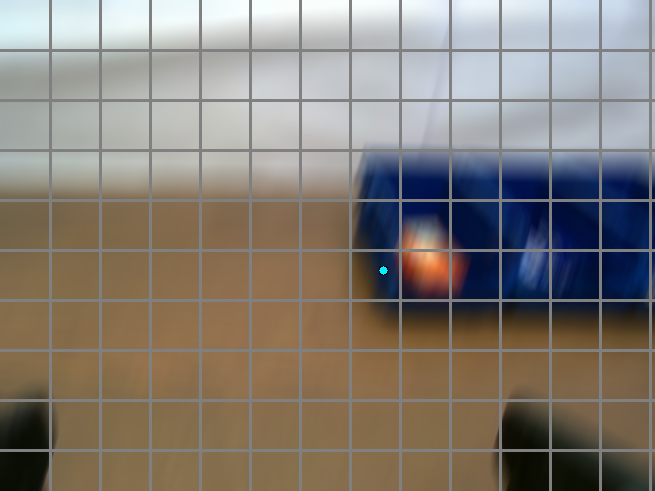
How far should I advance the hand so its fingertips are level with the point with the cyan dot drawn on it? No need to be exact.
Around 27 cm.
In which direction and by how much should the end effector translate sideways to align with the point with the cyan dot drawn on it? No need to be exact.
Right by 8 cm.
